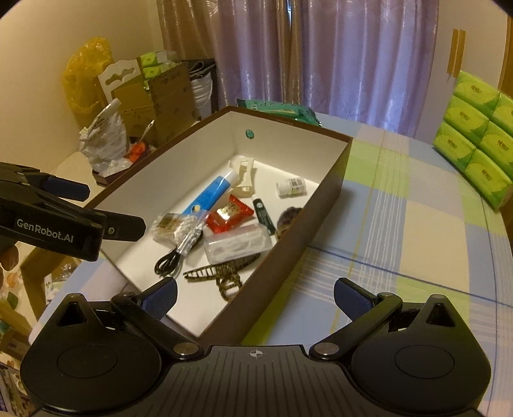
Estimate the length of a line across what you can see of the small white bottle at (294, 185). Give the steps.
Real size ≈ 4.9 cm
Edges: (277, 189), (305, 184)
Size in pixels = √((305 − 277)² + (189 − 184)²) = 28 px
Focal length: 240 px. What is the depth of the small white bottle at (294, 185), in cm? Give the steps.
Depth = focal length × real size / size in pixels = 240 × 4.9 / 28 = 42.0 cm
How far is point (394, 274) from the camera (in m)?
0.29
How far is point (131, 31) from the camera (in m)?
1.10
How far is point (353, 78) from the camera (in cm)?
109.1
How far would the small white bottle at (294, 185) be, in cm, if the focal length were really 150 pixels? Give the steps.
Depth = focal length × real size / size in pixels = 150 × 4.9 / 28 = 26.2 cm
